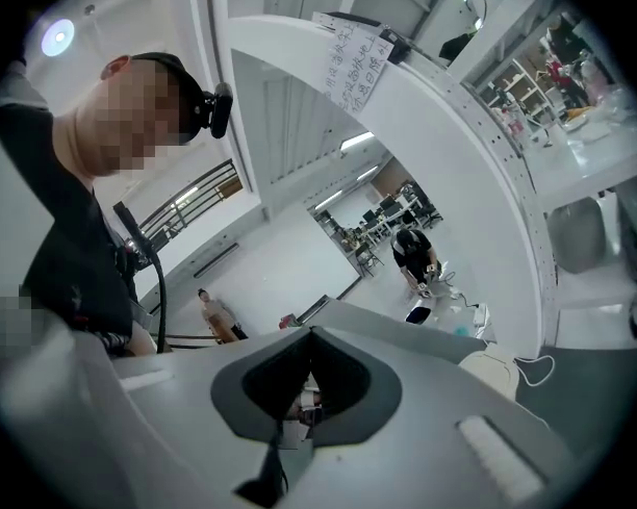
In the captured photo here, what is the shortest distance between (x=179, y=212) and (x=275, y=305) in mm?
2940

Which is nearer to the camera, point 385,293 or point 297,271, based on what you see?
point 385,293

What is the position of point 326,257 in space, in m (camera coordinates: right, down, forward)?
(0.203, 0.080, 4.044)

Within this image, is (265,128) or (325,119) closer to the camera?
(265,128)

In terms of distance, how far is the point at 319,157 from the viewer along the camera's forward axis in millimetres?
3283

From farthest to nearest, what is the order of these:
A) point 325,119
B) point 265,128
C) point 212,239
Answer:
1. point 212,239
2. point 325,119
3. point 265,128

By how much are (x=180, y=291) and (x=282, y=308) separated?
243.6 cm

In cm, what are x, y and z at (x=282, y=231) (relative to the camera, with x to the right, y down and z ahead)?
(-89.8, -57.3, 382.6)

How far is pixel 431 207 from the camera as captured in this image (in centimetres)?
357.1

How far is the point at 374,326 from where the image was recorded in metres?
1.633

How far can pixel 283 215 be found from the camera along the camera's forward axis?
388.8 cm

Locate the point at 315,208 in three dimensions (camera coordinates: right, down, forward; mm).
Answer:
(-79, -1457, 4848)

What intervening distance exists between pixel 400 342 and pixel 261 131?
261.8 centimetres

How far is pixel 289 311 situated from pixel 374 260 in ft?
8.249

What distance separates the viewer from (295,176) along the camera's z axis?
315.5 centimetres

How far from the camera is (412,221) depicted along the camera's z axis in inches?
169.14

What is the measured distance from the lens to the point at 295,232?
3.920 m

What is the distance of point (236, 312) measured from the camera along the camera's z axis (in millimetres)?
3232

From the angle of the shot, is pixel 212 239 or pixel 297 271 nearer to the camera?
pixel 212 239

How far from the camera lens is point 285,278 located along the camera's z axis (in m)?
3.672

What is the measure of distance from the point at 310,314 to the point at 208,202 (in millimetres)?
3364

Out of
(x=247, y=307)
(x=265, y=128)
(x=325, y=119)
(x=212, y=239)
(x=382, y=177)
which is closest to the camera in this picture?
(x=265, y=128)

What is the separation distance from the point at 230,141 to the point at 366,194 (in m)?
4.935
